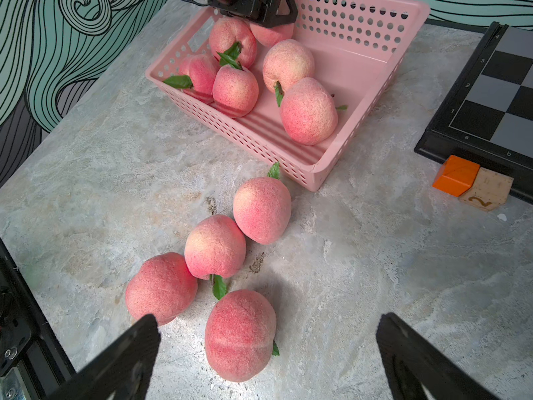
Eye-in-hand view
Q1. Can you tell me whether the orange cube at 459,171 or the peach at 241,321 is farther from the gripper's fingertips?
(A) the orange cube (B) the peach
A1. A

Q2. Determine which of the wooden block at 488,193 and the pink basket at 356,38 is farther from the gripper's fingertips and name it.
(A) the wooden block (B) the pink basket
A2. B

